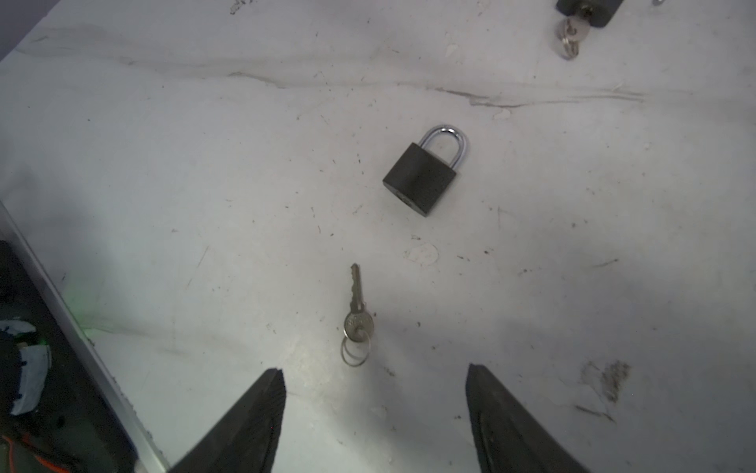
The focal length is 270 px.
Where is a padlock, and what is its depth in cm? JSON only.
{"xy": [418, 178], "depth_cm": 14.8}
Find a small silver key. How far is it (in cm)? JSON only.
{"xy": [358, 322], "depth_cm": 14.8}
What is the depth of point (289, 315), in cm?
15.4
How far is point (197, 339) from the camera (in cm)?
16.0
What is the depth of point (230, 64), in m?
0.20
